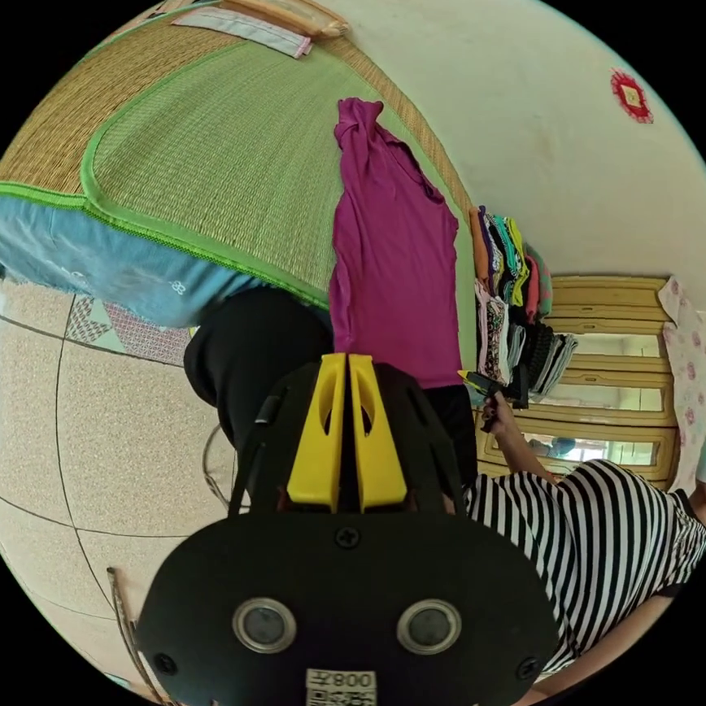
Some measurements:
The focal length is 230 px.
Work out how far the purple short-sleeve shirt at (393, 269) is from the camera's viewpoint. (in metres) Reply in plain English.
In this image, the depth of the purple short-sleeve shirt at (393, 269) is roughly 0.479 m.
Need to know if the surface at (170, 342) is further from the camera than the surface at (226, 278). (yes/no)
Yes.
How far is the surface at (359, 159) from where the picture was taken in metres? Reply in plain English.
Along the camera's viewing axis, the surface at (359, 159) is 0.394 m out.
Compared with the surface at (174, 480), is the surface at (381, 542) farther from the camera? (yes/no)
No.
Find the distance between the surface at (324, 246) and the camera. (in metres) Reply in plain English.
The camera's distance to the surface at (324, 246) comes out to 0.333 m.
